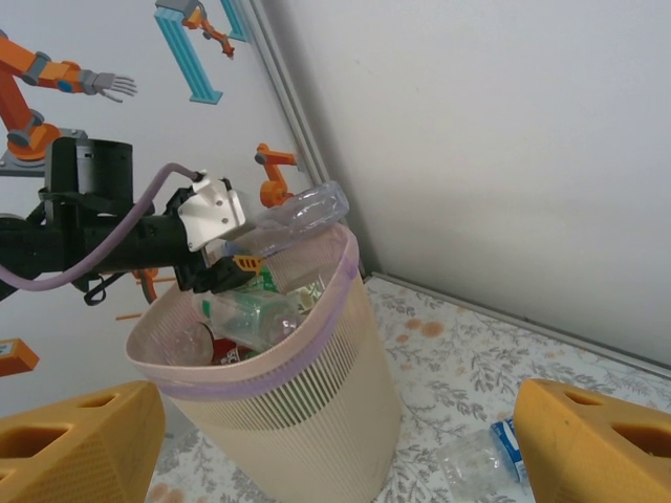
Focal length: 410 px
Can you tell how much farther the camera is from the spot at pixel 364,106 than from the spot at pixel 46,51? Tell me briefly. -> Depth difference is 17.3cm.
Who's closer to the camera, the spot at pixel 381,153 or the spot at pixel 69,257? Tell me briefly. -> Looks like the spot at pixel 69,257.
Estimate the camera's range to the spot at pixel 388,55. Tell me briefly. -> Maybe 63.9cm.
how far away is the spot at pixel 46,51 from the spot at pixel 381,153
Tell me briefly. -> Close to 53.9cm.
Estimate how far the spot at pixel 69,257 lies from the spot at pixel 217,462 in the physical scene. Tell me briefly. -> The distance is about 45.3cm.
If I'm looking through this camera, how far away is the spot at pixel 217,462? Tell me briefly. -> I'd say 65.3cm.
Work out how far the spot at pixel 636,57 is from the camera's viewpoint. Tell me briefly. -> 40.9cm or so.
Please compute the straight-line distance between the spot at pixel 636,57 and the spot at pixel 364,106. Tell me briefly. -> Roughly 42.3cm in a straight line.
